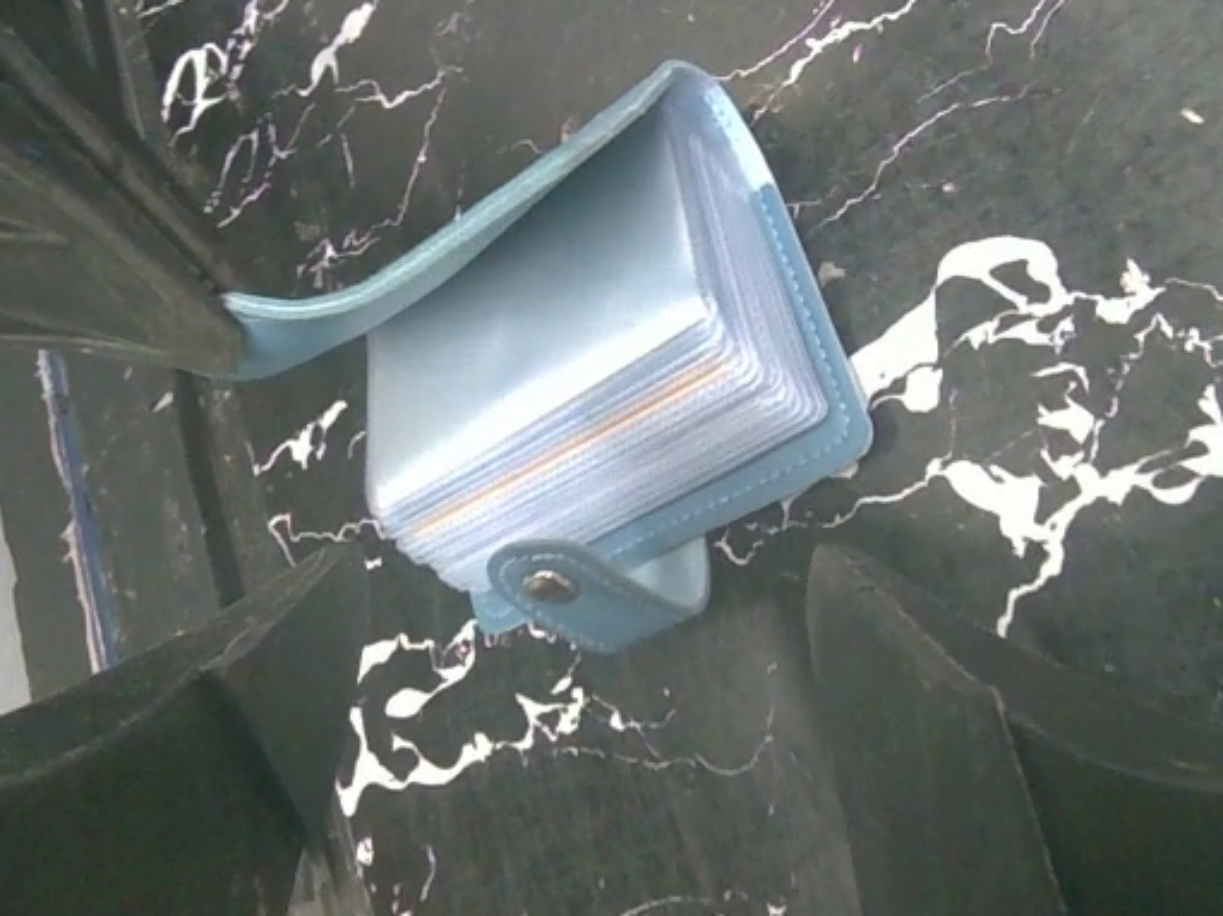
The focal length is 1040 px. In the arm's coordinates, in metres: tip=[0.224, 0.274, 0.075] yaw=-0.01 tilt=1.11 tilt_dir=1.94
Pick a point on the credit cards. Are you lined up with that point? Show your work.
Credit cards: pixel (639, 420)
Going straight down, the gripper lands at: (785, 559)
Error right in the image: about -0.006 m
Error up in the image: about 0.023 m
Image right, in the arm's axes = (cos(yaw), sin(yaw)) = (cos(-0.01), sin(-0.01)) = (1.000, -0.010)
Image up, in the arm's axes = (-sin(yaw), cos(yaw)) = (0.010, 1.000)
Move = error right * image right + error up * image up = -0.006 * (1.000, -0.010) + 0.023 * (0.010, 1.000) = (-0.006, 0.023) m
Target = tip + move = (0.224, 0.274) + (-0.006, 0.023) = (0.218, 0.297) m
Length of the move = sqrt((-0.006)^2 + 0.023^2) = 0.024 m
Lined up (within 0.02 m)? 0.024 >= 0.02, so no
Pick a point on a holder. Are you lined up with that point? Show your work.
Holder: pixel (782, 360)
Going straight down, the gripper lands at: (785, 559)
Error right in the image: about 0.015 m
Error up in the image: about 0.033 m
Image right, in the arm's axes = (cos(yaw), sin(yaw)) = (cos(-0.01), sin(-0.01)) = (1.000, -0.010)
Image up, in the arm's axes = (-sin(yaw), cos(yaw)) = (0.010, 1.000)
Move = error right * image right + error up * image up = 0.015 * (1.000, -0.010) + 0.033 * (0.010, 1.000) = (0.015, 0.033) m
Target = tip + move = (0.224, 0.274) + (0.015, 0.033) = (0.239, 0.307) m
Length of the move = sqrt(0.015^2 + 0.033^2) = 0.036 m
Lined up (within 0.02 m)? 0.036 >= 0.02, so no
